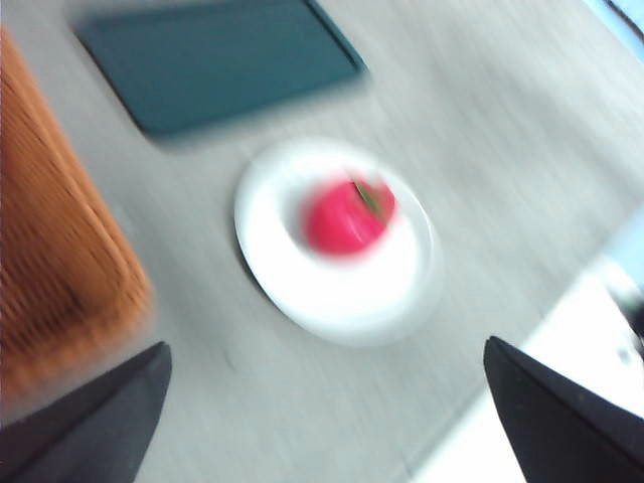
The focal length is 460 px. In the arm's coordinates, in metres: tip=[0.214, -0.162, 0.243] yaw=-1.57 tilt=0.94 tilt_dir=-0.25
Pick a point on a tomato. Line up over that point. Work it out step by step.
Tomato: pixel (347, 215)
Spot straight below the gripper: (220, 451)
Error right in the picture ≈ 0.068 m
Error up in the picture ≈ 0.161 m
Picture right, in the arm's axes = (cos(yaw), sin(yaw)) = (cos(-1.57), sin(-1.57)) = (0.001, -1.000)
Picture up, in the arm's axes = (-sin(yaw), cos(yaw)) = (1.000, 0.001)
Move = error right · picture right + error up · picture up = 0.068 · (0.001, -1.000) + 0.161 · (1.000, 0.001) = (0.161, -0.068) m
New position = tip + move = (0.214, -0.162) + (0.161, -0.068) = (0.375, -0.230) m
Length of the move = √(0.161² + (-0.068)²) = 0.175 m
Lined up before moving (within 0.02 m)? 0.175 ≥ 0.02, so no
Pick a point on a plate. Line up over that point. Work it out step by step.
Plate: pixel (369, 297)
Spot straight below the gripper: (220, 451)
Error right in the picture ≈ 0.112 m
Error up in the picture ≈ 0.125 m
Picture right, in the arm's axes = (cos(yaw), sin(yaw)) = (cos(-1.57), sin(-1.57)) = (0.001, -1.000)
Picture up, in the arm's axes = (-sin(yaw), cos(yaw)) = (1.000, 0.001)
Move = error right · picture right + error up · picture up = 0.112 · (0.001, -1.000) + 0.125 · (1.000, 0.001) = (0.125, -0.112) m
New position = tip + move = (0.214, -0.162) + (0.125, -0.112) = (0.339, -0.274) m
Length of the move = √(0.125² + (-0.112)²) = 0.168 m
Lined up before moving (within 0.02 m)? 0.168 ≥ 0.02, so no
